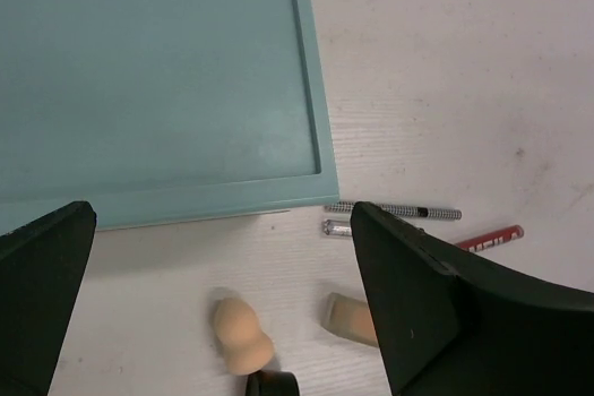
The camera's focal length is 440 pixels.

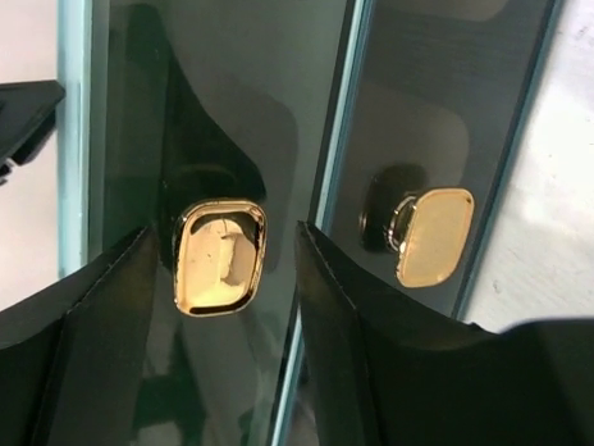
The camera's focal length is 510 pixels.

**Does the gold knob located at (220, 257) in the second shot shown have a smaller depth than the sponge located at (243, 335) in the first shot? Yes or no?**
yes

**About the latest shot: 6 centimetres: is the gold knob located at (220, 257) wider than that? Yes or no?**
no

